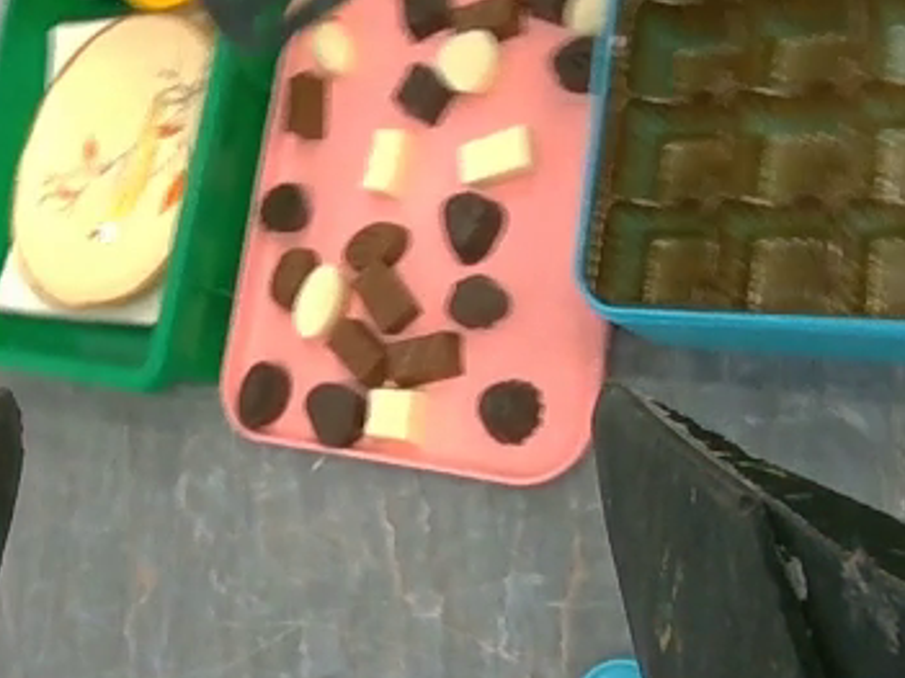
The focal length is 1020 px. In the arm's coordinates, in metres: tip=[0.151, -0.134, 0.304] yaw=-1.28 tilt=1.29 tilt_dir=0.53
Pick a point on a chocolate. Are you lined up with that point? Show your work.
Chocolate: pixel (475, 220)
Spot straight below the gripper: (832, 533)
Gap right in the picture ≈ -0.132 m
Gap up in the picture ≈ 0.152 m
Picture right, in the arm's axes = (cos(yaw), sin(yaw)) = (cos(-1.28), sin(-1.28)) = (0.287, -0.958)
Picture up, in the arm's axes = (-sin(yaw), cos(yaw)) = (0.958, 0.287)
Move = gap right * picture right + gap up * picture up = -0.132 * (0.287, -0.958) + 0.152 * (0.958, 0.287) = (0.108, 0.170) m
Goal = tip + move = (0.151, -0.134) + (0.108, 0.170) = (0.259, 0.036) m
Length of the move = sqrt(0.108^2 + 0.170^2) = 0.201 m
Lined up (within 0.02 m)? 0.201 >= 0.02, so no
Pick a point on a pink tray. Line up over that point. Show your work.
Pink tray: pixel (550, 341)
Spot straight below the gripper: (832, 533)
Gap right in the picture ≈ -0.105 m
Gap up in the picture ≈ 0.091 m
Picture right, in the arm's axes = (cos(yaw), sin(yaw)) = (cos(-1.28), sin(-1.28)) = (0.287, -0.958)
Picture up, in the arm's axes = (-sin(yaw), cos(yaw)) = (0.958, 0.287)
Move = gap right * picture right + gap up * picture up = -0.105 * (0.287, -0.958) + 0.091 * (0.958, 0.287) = (0.057, 0.127) m
Goal = tip + move = (0.151, -0.134) + (0.057, 0.127) = (0.208, -0.007) m
Length of the move = sqrt(0.057^2 + 0.127^2) = 0.139 m
Lined up before moving (within 0.02 m)? 0.139 >= 0.02, so no
